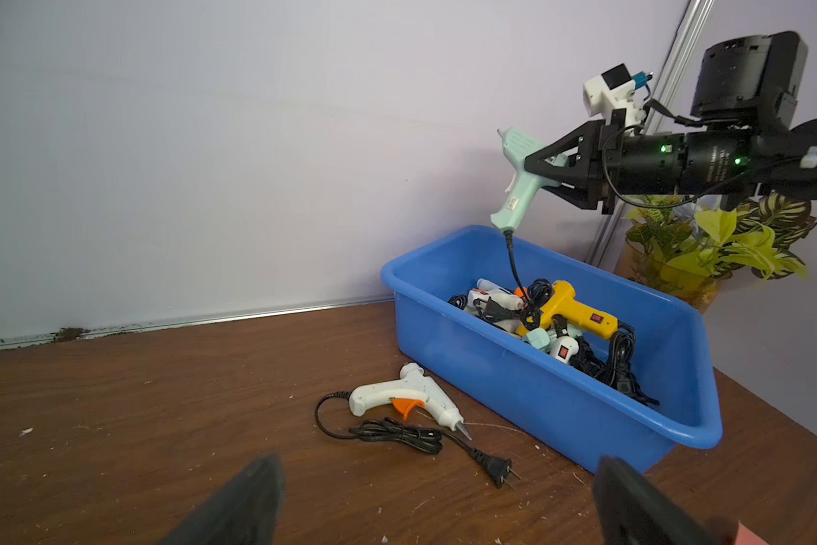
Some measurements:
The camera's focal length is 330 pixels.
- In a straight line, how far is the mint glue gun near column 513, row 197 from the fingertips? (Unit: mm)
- 353 mm
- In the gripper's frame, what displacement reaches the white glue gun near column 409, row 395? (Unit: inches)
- Left by 1 in; down by 9 in; forward by 9 in
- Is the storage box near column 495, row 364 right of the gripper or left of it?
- Right
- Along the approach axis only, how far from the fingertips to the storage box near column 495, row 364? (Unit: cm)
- 24 cm
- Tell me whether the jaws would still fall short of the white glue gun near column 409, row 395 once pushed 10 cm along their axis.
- Yep
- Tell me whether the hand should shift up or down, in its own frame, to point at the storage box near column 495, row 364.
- Down
